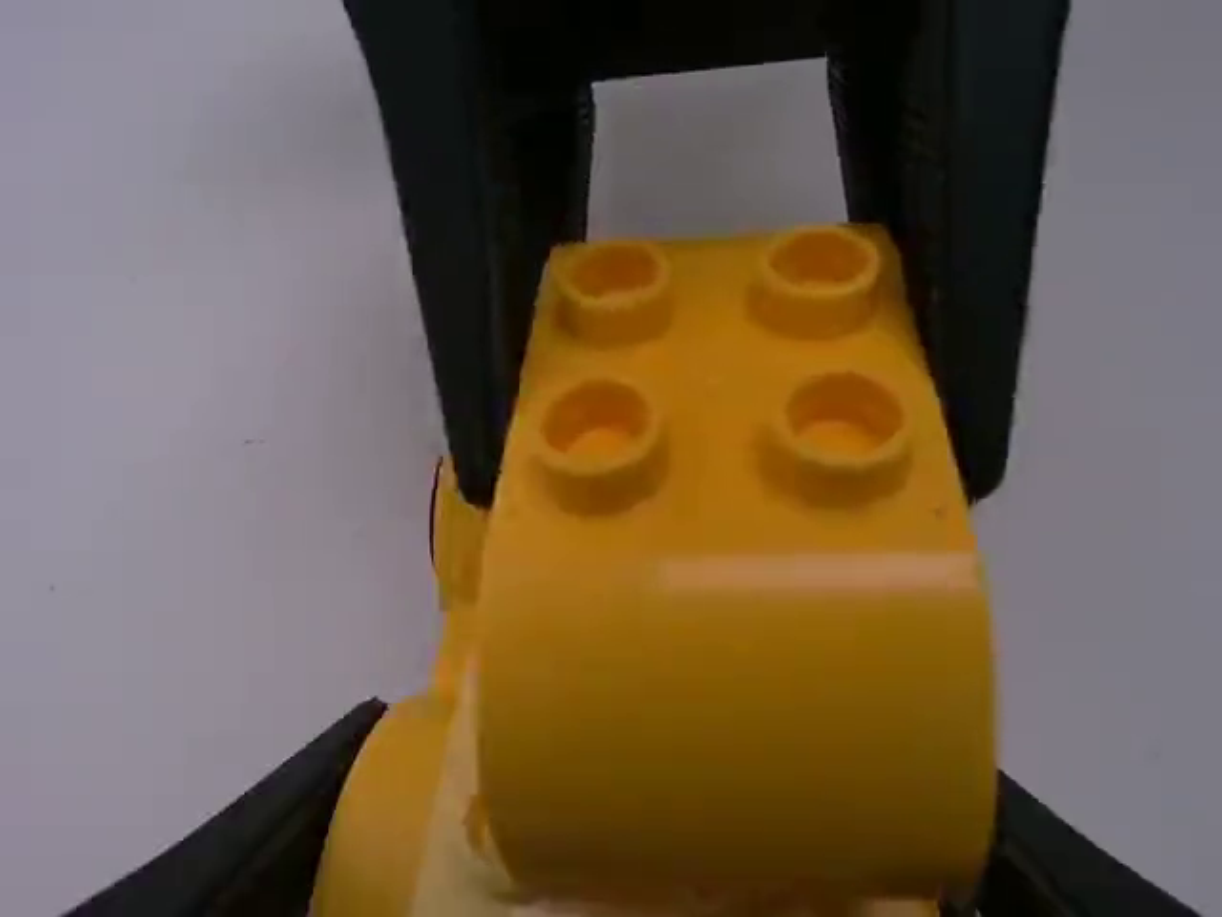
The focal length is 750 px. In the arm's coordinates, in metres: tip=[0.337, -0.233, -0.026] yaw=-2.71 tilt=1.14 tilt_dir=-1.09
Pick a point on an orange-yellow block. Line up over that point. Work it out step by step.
Orange-yellow block: pixel (736, 660)
Going straight down, the gripper lands at: (631, 736)
Error right in the image ≈ 0.012 m
Error up in the image ≈ -0.013 m, ignoring height (the point only appears above the landing spot because of the viewpoint)
Image right, in the arm's axes = (cos(yaw), sin(yaw)) = (cos(-2.71), sin(-2.71)) = (-0.908, -0.418)
Image up, in the arm's axes = (-sin(yaw), cos(yaw)) = (0.418, -0.908)
Move = error right × image right + error up × image up = 0.012 × (-0.908, -0.418) + (-0.013) × (0.418, -0.908) = (-0.016, 0.007) m
Goal = tip + move = (0.337, -0.233) + (-0.016, 0.007) = (0.321, -0.226) m
Length of the move = √((-0.016)² + 0.007²) = 0.017 m
Lined up to begin with (within 0.02 m)? 0.017 < 0.02, so yes
